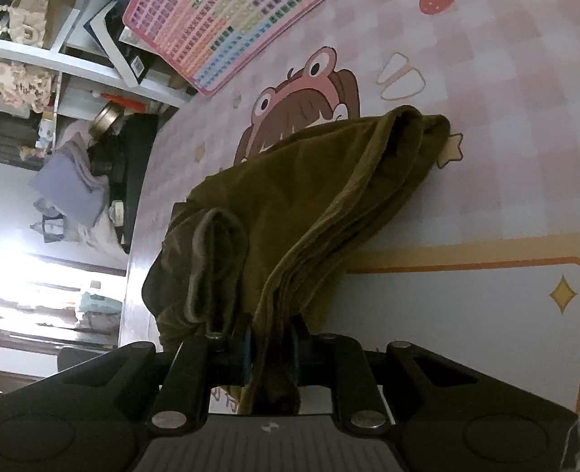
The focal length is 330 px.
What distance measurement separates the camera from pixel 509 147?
0.525 feet

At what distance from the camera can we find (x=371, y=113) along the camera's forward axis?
0.821ft

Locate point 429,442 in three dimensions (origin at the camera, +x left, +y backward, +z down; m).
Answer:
(-0.026, -0.049, 0.037)

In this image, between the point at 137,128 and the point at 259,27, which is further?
the point at 137,128

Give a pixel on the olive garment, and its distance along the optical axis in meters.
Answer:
(279, 210), 0.293 meters

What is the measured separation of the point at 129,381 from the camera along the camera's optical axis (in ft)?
0.206

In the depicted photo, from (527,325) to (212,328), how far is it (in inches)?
10.07

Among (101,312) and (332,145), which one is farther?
(101,312)

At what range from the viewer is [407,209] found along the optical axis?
21.2 cm

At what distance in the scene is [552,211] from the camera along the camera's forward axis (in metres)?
0.136

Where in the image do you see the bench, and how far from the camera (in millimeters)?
(505, 165), 162 millimeters

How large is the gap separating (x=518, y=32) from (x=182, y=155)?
0.551 metres

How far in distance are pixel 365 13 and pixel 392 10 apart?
36 mm

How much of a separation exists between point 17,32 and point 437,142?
71.2 cm

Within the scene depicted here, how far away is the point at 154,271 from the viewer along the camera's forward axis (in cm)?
38.7

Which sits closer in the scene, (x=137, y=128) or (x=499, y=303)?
(x=499, y=303)

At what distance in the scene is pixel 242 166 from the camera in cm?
32.6

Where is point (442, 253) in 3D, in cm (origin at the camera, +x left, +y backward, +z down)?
(-9.1, -18.6, 1.0)

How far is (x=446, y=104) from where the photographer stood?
0.647ft
